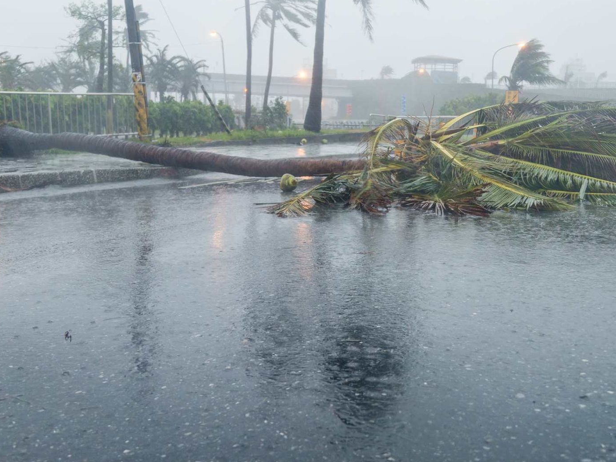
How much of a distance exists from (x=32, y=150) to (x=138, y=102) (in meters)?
3.19

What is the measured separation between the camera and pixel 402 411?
2.49 metres

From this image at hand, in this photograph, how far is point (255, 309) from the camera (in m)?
3.84

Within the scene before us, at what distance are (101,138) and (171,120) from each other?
544 inches

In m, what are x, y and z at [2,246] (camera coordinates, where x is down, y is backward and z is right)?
(0.13, -5.83, -2.50)

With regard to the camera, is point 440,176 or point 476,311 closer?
point 476,311

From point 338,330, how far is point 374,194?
440 cm

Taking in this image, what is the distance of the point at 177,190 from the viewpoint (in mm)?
9970

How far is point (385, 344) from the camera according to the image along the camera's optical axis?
10.6ft

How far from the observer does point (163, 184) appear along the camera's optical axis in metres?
10.9

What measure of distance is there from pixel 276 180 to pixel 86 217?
4.27 meters

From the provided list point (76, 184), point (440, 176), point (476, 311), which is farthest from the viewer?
point (76, 184)

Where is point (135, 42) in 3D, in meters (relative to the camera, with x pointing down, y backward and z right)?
(-4.37, -16.33, -4.00)

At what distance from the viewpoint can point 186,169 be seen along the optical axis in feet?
41.6

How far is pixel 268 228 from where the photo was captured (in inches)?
256

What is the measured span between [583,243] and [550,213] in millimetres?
1711

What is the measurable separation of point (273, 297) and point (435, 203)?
386 centimetres

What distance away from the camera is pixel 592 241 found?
18.6 ft

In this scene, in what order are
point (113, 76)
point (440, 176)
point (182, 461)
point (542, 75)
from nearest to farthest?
point (182, 461)
point (440, 176)
point (542, 75)
point (113, 76)

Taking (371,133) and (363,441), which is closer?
(363,441)

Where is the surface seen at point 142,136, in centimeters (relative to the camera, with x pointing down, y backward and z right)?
(-227, -1691, -397)

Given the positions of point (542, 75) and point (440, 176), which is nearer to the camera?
point (440, 176)

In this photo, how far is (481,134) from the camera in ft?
30.1
